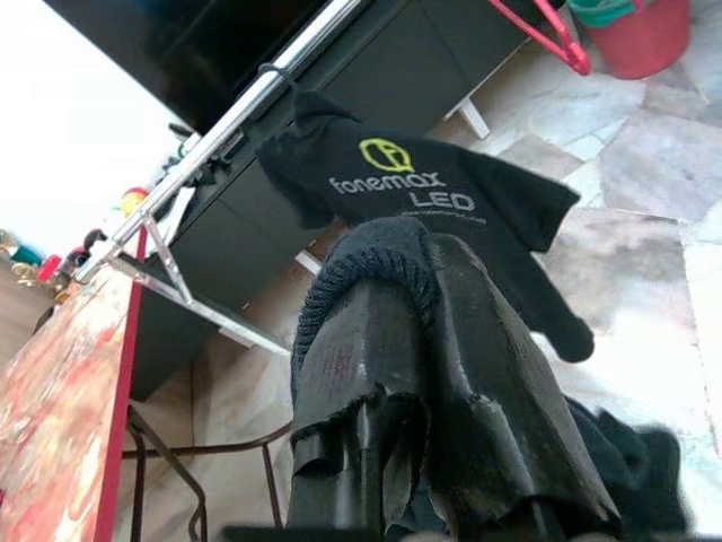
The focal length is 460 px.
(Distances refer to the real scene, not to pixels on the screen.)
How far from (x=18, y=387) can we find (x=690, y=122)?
1.642 m

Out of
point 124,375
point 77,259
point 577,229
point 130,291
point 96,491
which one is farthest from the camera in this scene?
point 77,259

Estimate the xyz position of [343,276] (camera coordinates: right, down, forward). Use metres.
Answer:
(-0.003, 0.002, 0.070)

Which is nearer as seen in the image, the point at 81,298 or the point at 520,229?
the point at 520,229

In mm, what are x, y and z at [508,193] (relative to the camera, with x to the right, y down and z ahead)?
(190, -92, 586)

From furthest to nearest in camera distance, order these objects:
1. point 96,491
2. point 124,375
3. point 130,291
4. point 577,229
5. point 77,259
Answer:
1. point 77,259
2. point 577,229
3. point 130,291
4. point 124,375
5. point 96,491

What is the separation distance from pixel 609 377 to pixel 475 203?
55.1cm

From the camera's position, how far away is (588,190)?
1171 millimetres

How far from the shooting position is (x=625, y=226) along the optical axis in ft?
3.453

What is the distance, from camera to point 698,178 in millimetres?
1004

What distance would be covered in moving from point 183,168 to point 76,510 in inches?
17.64

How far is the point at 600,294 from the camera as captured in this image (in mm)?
1005

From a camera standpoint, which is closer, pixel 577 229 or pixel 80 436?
pixel 80 436

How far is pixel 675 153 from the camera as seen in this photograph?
1071 millimetres

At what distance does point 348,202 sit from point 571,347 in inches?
17.96

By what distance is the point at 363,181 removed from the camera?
25.78 inches

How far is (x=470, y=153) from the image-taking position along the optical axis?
551mm

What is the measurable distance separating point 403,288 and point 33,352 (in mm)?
1236

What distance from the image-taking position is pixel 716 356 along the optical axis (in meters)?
0.816

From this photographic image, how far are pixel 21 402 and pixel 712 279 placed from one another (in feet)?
4.543

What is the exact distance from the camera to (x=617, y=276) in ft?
3.286

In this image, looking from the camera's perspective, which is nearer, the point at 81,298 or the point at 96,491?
the point at 96,491

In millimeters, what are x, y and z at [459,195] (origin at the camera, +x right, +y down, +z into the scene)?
(130, -91, 598)
